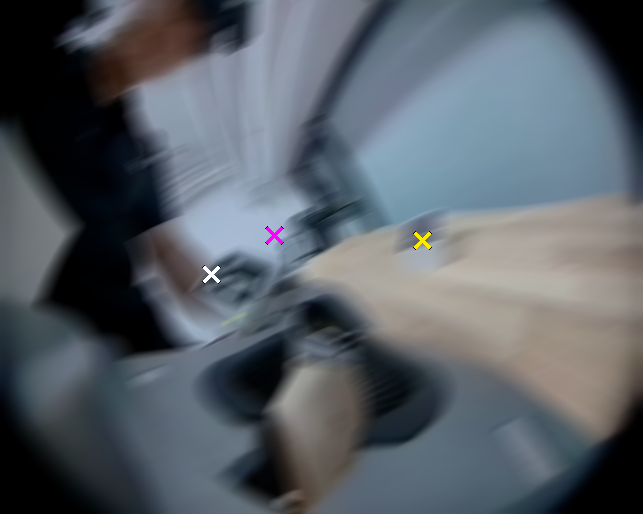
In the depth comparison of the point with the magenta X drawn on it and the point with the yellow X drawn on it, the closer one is the point with the yellow X drawn on it.
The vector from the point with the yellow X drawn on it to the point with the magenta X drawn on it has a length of 2.82 m.
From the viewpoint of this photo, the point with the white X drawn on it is 0.14 m away.
